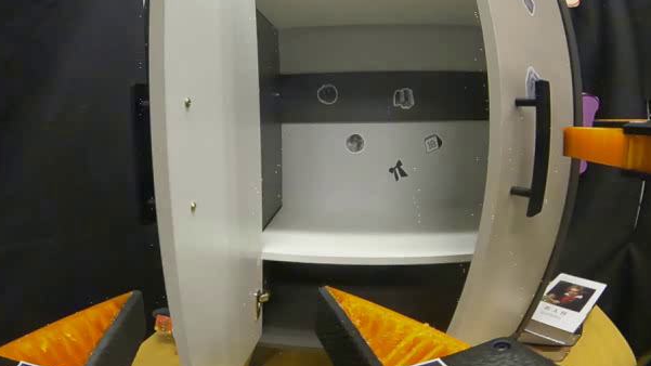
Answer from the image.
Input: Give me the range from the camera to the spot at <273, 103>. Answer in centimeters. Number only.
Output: 64.9
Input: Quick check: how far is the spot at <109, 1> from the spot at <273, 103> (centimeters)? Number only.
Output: 74.9
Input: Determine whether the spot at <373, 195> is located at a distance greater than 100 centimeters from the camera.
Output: no
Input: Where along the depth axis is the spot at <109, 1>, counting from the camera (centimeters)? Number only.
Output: 80.8
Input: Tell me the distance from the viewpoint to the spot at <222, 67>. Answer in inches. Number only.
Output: 13.1
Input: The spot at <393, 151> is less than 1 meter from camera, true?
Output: yes
